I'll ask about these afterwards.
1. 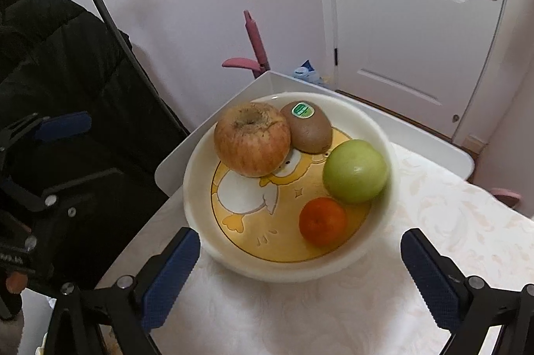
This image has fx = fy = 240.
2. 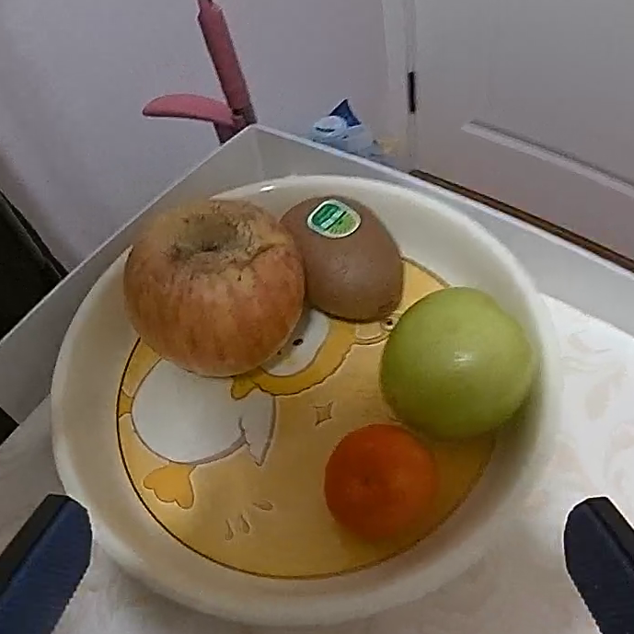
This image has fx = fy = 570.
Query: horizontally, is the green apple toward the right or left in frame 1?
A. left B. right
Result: B
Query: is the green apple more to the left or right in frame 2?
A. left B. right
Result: B
